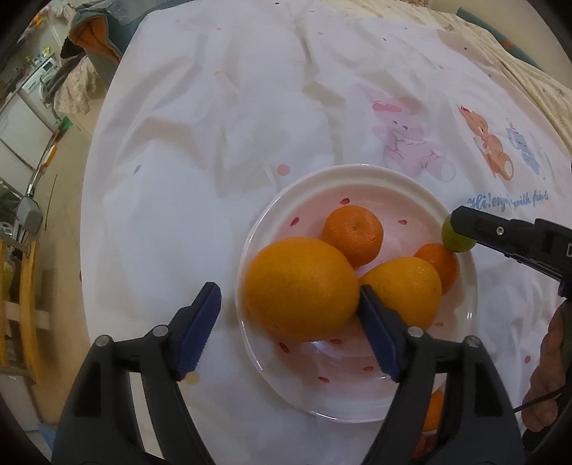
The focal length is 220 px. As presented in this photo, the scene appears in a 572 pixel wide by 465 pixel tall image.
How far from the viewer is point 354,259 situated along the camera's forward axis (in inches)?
5.62

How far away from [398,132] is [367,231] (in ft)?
0.49

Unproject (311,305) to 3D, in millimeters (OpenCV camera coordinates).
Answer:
(11, 35, 98)

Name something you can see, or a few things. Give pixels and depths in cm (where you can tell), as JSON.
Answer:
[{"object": "big orange", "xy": [300, 287], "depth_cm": 10.0}, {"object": "yellow-orange fruit", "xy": [404, 289], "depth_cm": 10.7}, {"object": "wooden chair", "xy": [25, 286]}, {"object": "white plate", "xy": [358, 404], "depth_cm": 11.1}]

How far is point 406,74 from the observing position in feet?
0.81

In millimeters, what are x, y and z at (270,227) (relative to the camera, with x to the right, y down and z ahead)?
(-12, -2, 150)

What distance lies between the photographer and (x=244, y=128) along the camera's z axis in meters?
0.20

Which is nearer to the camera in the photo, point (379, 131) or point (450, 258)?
point (450, 258)

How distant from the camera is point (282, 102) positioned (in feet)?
0.69

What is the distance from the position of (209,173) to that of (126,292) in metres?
0.12

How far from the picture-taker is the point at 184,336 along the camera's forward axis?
71mm

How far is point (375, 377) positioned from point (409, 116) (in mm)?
286

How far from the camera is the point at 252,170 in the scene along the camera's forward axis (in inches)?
7.22

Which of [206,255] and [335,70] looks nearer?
[206,255]

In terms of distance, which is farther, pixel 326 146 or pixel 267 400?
pixel 326 146

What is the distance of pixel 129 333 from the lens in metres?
0.12

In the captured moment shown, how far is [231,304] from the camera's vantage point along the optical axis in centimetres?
14.1

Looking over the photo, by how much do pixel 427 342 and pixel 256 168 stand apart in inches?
6.81
